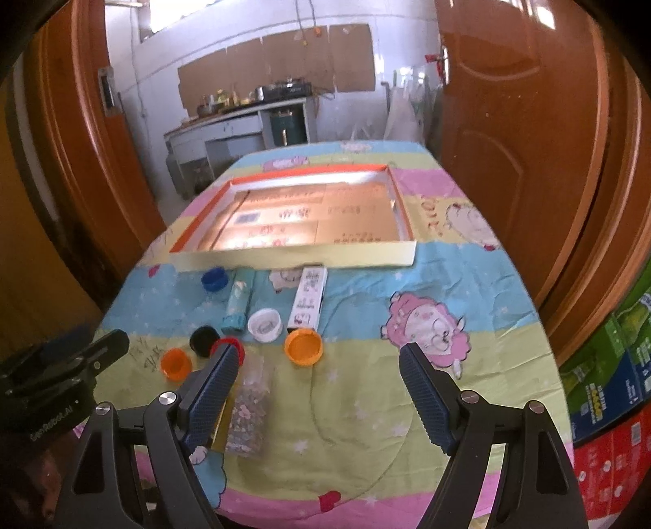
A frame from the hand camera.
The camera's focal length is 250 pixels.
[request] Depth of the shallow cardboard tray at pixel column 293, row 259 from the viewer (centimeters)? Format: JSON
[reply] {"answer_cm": 26.6}
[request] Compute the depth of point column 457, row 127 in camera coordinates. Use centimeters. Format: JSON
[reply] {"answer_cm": 75.2}
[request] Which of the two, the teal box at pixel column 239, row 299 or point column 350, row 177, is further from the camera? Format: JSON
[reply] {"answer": "point column 350, row 177"}
